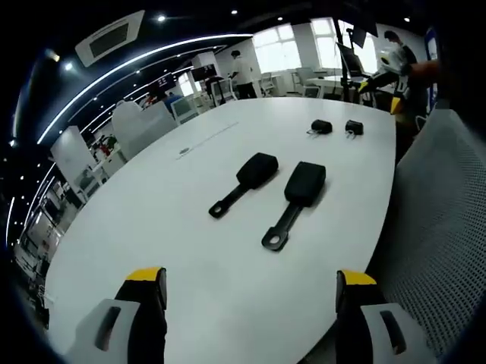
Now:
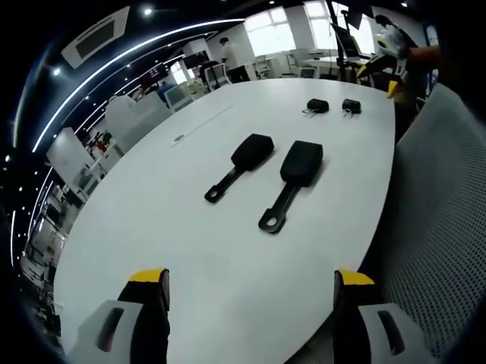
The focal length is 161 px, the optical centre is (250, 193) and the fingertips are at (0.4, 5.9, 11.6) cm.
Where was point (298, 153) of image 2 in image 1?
[301, 174]
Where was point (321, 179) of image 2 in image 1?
[323, 199]
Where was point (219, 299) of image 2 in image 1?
[219, 311]
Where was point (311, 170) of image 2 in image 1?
[313, 191]
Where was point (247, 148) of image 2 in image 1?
[253, 166]
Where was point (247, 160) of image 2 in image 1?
[252, 178]
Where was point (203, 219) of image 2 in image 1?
[205, 233]
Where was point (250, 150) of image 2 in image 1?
[256, 169]
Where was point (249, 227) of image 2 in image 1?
[252, 244]
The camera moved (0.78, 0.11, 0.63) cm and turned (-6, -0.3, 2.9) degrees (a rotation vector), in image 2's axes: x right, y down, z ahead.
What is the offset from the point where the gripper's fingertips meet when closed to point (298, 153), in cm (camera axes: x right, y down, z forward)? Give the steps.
Match in image 1: (301, 174)
Lens distortion: small
Corrected for the turn = (301, 174) rotated by (6, 0.3, -2.9) degrees = (301, 154)
Disparity in x = 301 − 298 = 3 px, too small to triangulate
Estimated depth ≈ 23.2 cm
Right of the camera ≈ 7.2 cm
Down from the camera ≈ -6.1 cm
Offset = (right, down, depth) − fingertips = (7.2, -6.1, 23.2) − (0.4, 5.9, 11.6) = (6.8, -12.0, 11.6) cm
Between the fingers? no
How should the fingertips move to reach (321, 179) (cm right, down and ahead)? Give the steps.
Match in image 1: (323, 199)
Lens distortion: small
Corrected for the turn = (323, 199) rotated by (6, 0.3, -2.9) degrees = (324, 178)
Disparity in x = 324 − 321 = 3 px, too small to triangulate
Estimated depth ≈ 22.6 cm
Right of the camera ≈ 10.7 cm
Down from the camera ≈ -2.1 cm
Offset = (right, down, depth) − fingertips = (10.7, -2.1, 22.6) − (0.4, 5.9, 11.6) = (10.3, -8.0, 11.0) cm
Between the fingers? no
